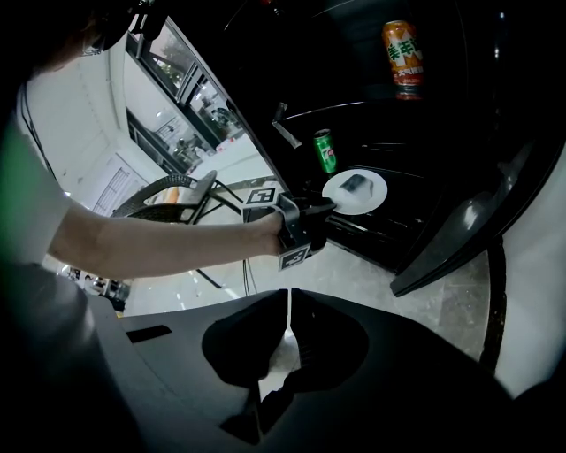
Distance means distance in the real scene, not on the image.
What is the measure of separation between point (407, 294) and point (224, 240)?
0.53 metres

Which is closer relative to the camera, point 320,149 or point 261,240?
point 261,240

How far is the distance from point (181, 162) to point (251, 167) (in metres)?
2.20

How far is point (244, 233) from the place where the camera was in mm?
200

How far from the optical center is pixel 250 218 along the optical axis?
0.25m

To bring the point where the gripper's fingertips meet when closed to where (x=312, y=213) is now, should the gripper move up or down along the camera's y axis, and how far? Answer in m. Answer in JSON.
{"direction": "up", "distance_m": 0.079}

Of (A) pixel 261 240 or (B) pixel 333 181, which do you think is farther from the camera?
(B) pixel 333 181

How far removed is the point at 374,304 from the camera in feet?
1.17

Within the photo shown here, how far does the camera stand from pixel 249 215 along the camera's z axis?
0.24 m

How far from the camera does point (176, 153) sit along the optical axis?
1.77 m

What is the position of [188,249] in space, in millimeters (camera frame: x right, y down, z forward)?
(-138, 31, 156)

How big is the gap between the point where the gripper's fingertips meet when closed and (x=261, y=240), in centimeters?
11.4

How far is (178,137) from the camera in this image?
1.41 m

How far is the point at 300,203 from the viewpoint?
253mm

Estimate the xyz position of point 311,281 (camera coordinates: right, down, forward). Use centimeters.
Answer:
(8.5, 21.2, 49.4)

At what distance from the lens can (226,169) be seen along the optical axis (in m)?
1.04

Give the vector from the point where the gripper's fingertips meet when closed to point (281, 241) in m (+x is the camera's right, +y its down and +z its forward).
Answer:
(-0.006, -0.028, 0.113)

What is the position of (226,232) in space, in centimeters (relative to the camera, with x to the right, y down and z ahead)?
(-9.4, 0.8, 18.9)

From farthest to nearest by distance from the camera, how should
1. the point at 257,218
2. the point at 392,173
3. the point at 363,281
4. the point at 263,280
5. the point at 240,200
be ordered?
the point at 240,200 > the point at 263,280 > the point at 363,281 > the point at 392,173 > the point at 257,218

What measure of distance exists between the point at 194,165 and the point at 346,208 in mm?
2442

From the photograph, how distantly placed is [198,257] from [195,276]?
37.79 inches

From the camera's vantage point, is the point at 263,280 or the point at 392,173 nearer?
the point at 392,173

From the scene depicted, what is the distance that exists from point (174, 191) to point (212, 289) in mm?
1393

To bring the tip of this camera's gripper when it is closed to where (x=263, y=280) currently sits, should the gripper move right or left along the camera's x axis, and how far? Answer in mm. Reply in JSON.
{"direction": "left", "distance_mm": 117}

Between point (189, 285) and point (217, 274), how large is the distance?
34.4 centimetres

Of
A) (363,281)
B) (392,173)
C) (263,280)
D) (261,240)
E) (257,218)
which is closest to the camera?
(261,240)

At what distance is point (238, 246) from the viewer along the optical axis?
7.62 inches
